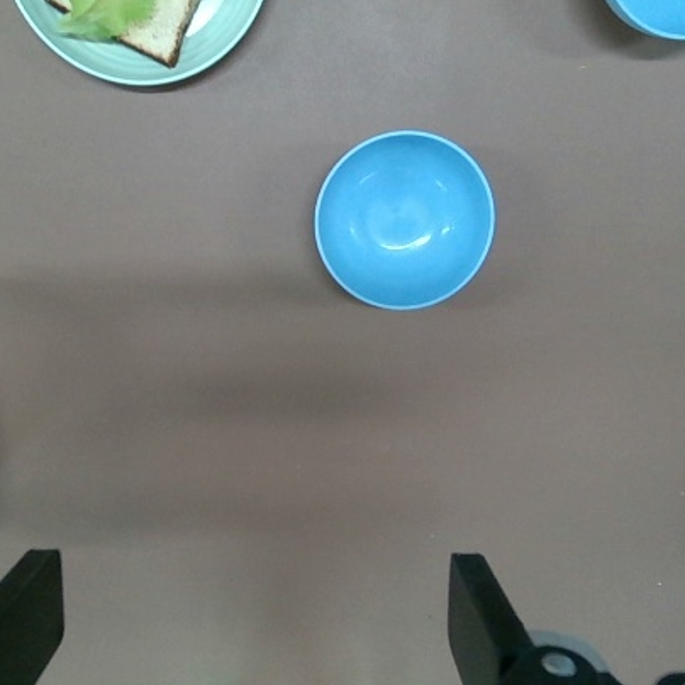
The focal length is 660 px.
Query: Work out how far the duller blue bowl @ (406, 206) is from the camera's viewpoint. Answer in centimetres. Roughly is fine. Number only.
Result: 53
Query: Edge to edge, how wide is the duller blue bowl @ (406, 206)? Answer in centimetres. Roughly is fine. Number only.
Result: 13
